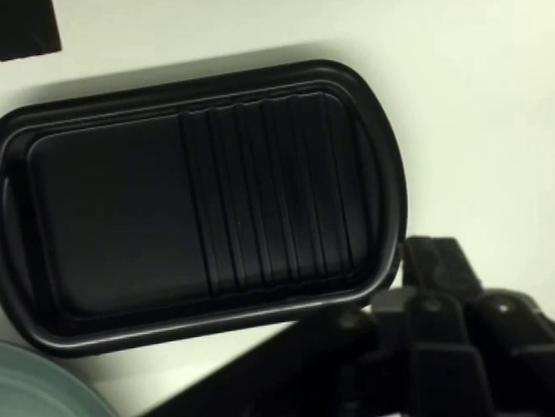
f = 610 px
Judging by eye, the spot at pixel 235,113 is 38.9 cm from the camera.
The scene depth at the spot at pixel 135,148 is 39.4 cm.
Along the camera's viewing axis, the spot at pixel 454,31 is 38.2 cm out.
Along the camera's viewing axis, the spot at pixel 177,60 is 39.2 cm out.
The spot at pixel 81,75 is at a depth of 39.5 cm.
Relative to the camera, the spot at pixel 404,142 sits at a depth of 38.9 cm.
The estimated depth of the spot at pixel 386,120 from the camera is 36.3 cm.
